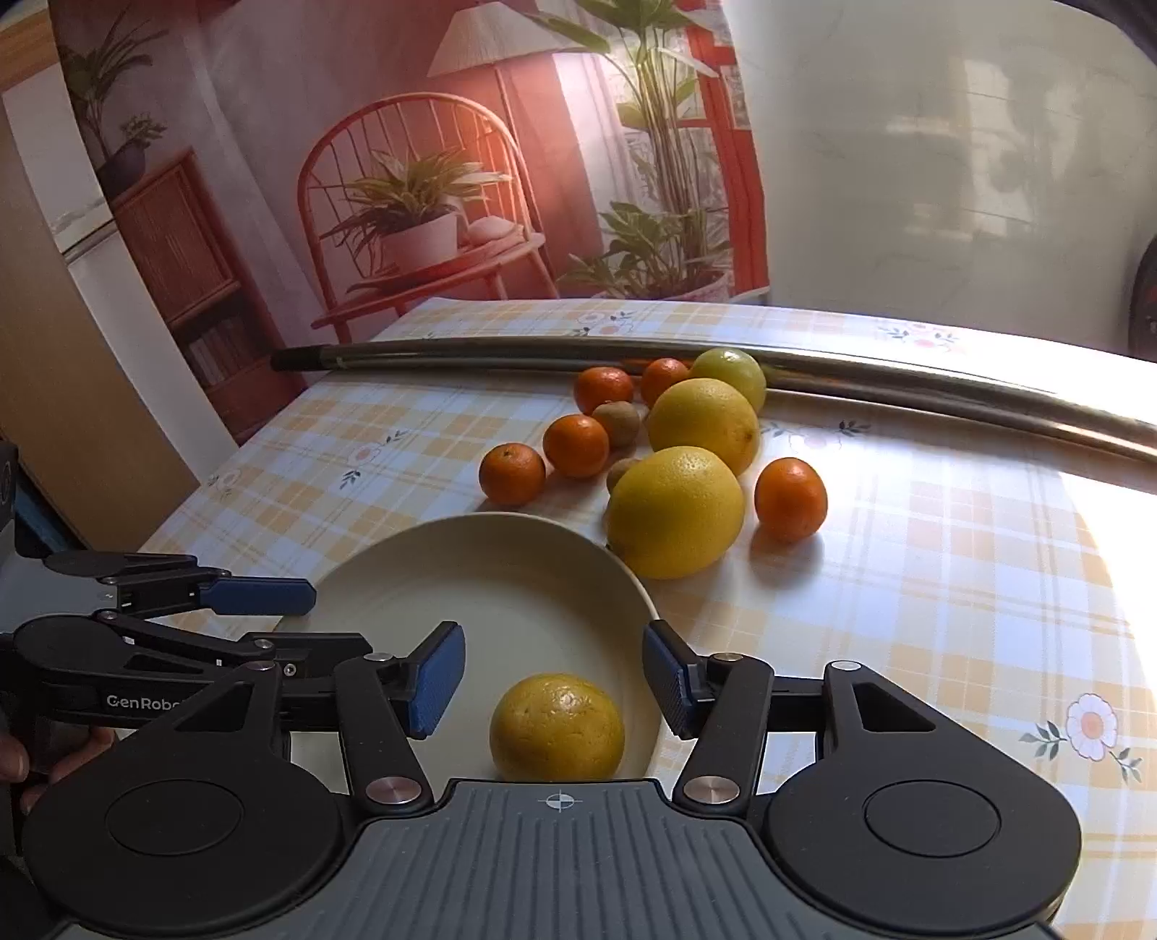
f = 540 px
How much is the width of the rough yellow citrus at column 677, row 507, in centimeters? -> 6.1 cm
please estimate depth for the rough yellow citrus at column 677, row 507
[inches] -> 8.4 in
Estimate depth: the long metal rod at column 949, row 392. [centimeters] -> 25.1 cm
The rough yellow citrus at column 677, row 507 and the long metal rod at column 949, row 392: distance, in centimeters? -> 19.9 cm
